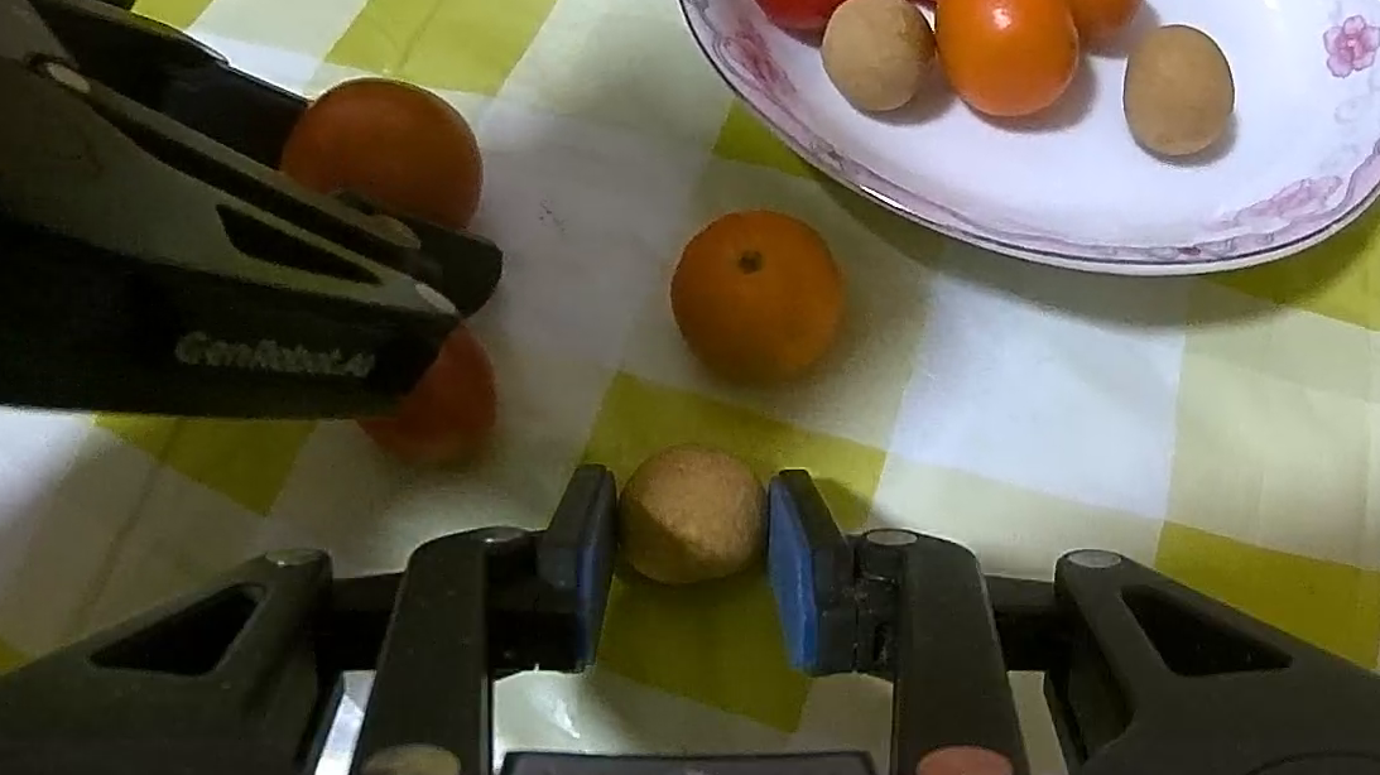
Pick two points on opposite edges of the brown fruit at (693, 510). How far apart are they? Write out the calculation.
True size ≈ 2.2 cm
Edge pixels: (693, 446), (693, 585)
Apparent size = 585 - 446 = 139 px
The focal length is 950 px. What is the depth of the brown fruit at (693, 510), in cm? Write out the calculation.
Depth = focal length · true size / apparent size = 950 · 2.2 / 139 = 15.0 cm
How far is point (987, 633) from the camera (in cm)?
7.8
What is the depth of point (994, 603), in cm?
9.1
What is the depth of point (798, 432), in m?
0.179
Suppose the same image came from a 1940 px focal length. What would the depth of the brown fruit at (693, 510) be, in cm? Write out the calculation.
Depth = focal length · true size / apparent size = 1940 · 2.2 / 139 = 30.7 cm
